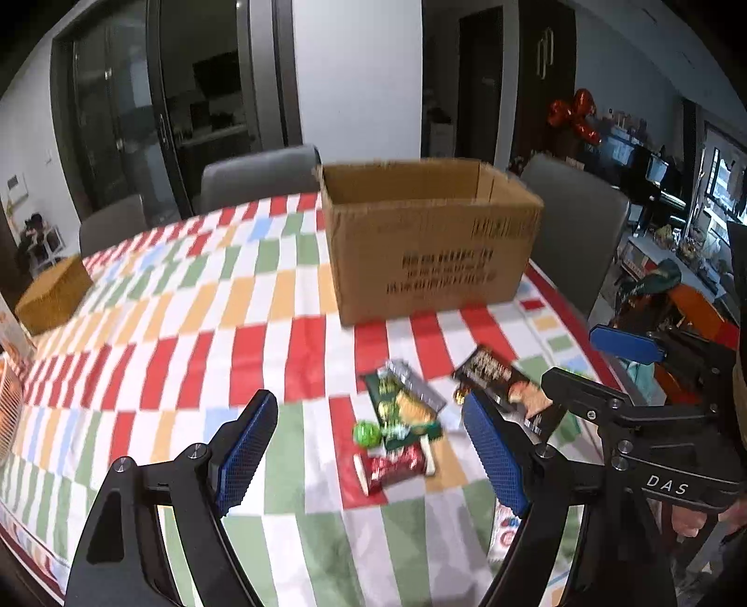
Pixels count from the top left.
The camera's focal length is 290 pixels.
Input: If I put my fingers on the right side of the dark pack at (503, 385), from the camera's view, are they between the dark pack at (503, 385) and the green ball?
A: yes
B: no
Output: B
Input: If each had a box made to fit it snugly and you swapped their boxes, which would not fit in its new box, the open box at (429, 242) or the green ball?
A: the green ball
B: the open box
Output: B
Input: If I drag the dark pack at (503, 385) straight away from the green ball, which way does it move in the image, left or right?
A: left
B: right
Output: B
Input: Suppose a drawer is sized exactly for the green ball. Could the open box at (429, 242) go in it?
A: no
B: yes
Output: A
